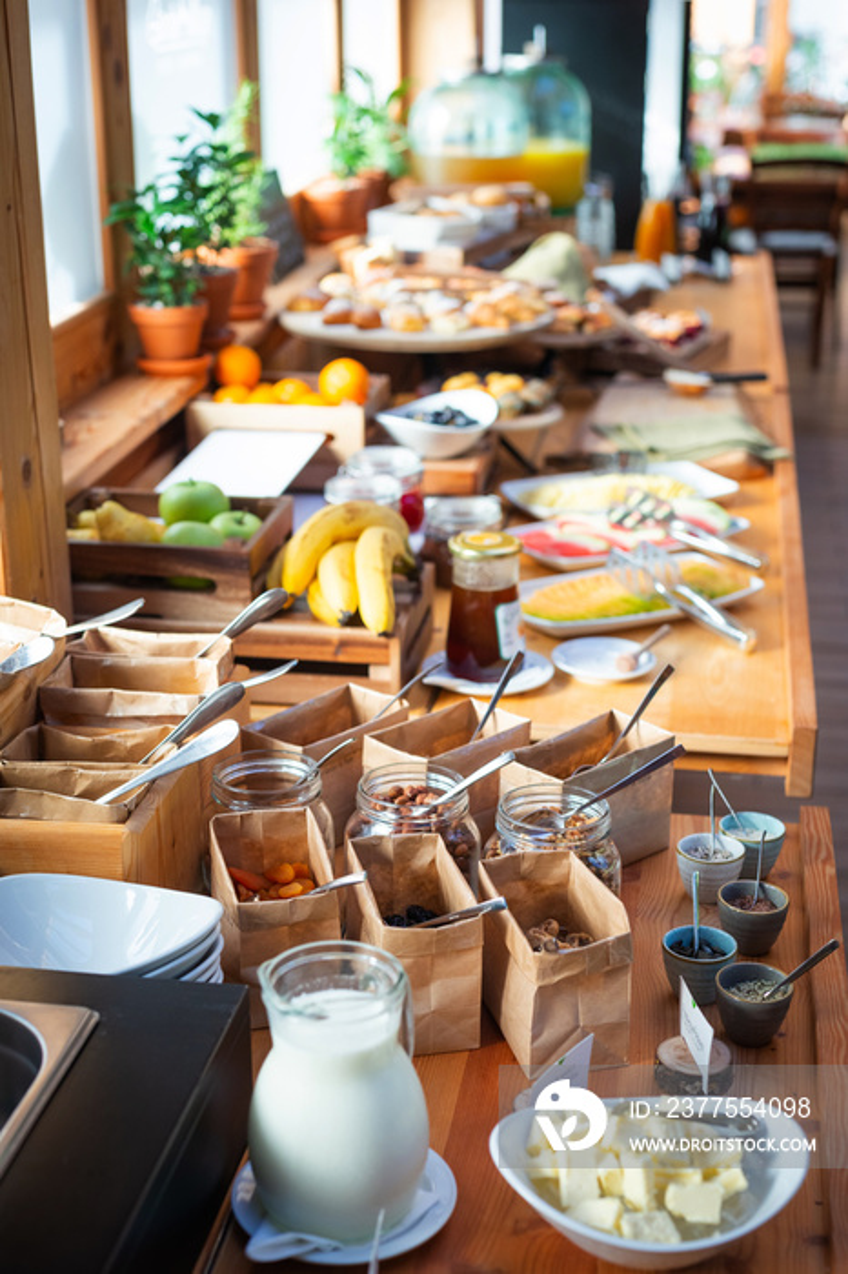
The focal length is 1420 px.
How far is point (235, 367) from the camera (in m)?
2.578
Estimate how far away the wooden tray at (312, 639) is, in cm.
175.8
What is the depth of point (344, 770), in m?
1.388
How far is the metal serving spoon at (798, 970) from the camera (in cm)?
111.3
